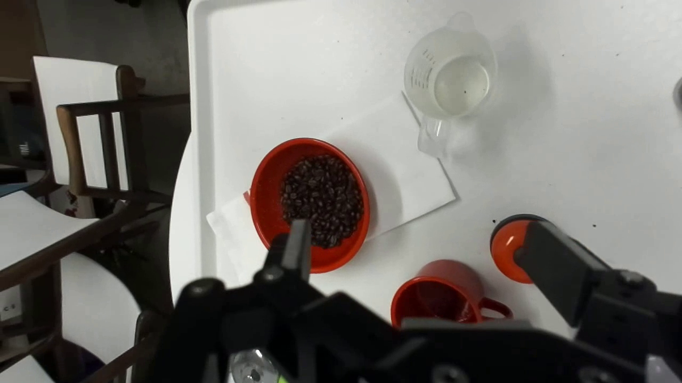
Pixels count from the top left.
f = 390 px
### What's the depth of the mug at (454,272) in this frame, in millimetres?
408 millimetres.

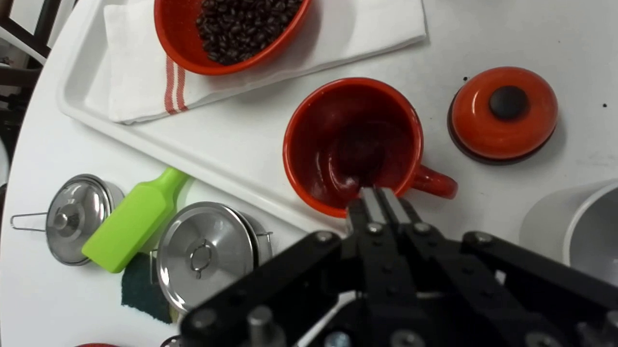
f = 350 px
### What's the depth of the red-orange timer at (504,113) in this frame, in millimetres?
230 millimetres.

